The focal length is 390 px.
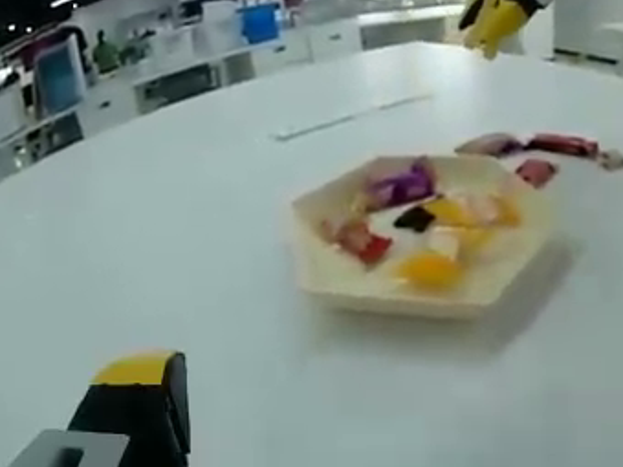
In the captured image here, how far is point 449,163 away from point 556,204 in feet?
0.368

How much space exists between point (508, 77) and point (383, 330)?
0.700m

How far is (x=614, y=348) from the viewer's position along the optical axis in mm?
176

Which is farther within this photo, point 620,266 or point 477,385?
point 620,266

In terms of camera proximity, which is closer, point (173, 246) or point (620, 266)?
point (620, 266)

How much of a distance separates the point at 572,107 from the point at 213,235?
0.574 m

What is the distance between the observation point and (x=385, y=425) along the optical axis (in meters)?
0.190

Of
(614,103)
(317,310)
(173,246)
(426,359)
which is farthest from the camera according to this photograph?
(614,103)

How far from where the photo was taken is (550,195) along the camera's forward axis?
1.059 feet

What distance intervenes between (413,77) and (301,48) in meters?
1.872

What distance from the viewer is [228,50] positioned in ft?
7.656

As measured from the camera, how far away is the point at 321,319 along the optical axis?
268 millimetres

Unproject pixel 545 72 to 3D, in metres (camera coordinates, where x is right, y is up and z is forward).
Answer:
(0.514, 0.364, 0.701)

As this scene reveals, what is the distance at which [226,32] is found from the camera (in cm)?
229.2

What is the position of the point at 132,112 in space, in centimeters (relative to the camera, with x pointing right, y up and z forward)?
(-114.7, 68.8, 214.4)

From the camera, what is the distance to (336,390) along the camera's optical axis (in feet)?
0.710

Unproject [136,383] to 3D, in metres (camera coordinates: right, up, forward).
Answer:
(-0.050, -0.041, 0.094)

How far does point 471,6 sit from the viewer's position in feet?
1.073

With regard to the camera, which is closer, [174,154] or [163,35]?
[174,154]

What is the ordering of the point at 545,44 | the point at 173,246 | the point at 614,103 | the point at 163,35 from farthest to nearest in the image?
the point at 545,44, the point at 163,35, the point at 614,103, the point at 173,246

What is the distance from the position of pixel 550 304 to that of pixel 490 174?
0.151 meters

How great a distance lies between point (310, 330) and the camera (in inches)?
10.31

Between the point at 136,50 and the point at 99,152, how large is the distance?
17.181 feet
